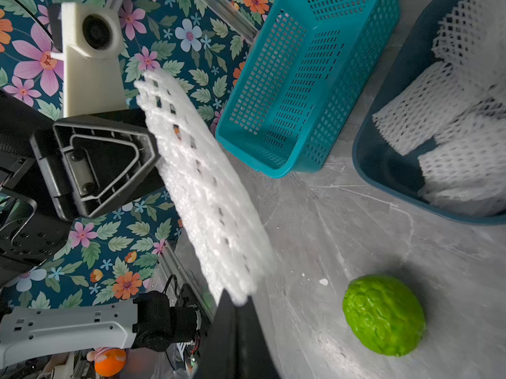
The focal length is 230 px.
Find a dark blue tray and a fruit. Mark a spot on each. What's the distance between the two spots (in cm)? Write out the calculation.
Dark blue tray: at (389, 170), depth ≈ 31.1 cm
Fruit: at (382, 309), depth ≈ 22.8 cm
Offset across the image ≈ 14.2 cm
Depth offset = 31.1 − 22.8 = 8.3 cm
Total distance = √(offset across the image² + depth offset²) = √(14.2² + 8.3²) = 16.4 cm
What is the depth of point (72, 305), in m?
0.69
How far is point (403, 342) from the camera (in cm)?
21.4
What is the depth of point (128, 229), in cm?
73.4
